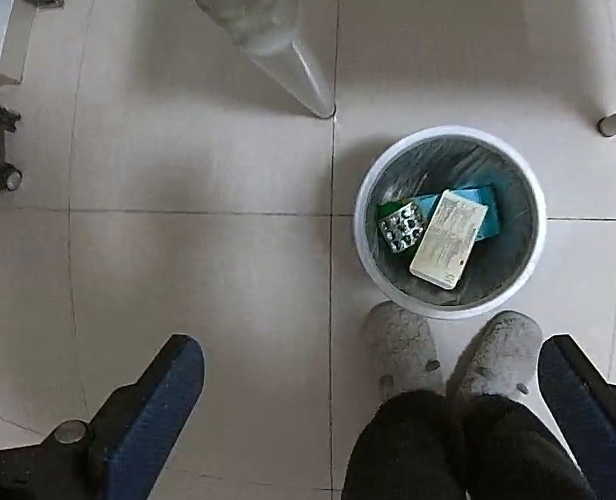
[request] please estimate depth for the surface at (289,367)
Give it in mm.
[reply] approx. 857 mm
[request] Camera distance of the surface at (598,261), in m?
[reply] approx. 0.749 m
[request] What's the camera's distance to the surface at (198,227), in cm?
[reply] approx. 85.7 cm
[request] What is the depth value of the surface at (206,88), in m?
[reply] approx. 0.831 m
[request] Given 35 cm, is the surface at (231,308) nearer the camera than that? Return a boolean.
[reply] false
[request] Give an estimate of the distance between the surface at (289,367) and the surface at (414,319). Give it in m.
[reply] approx. 0.262 m
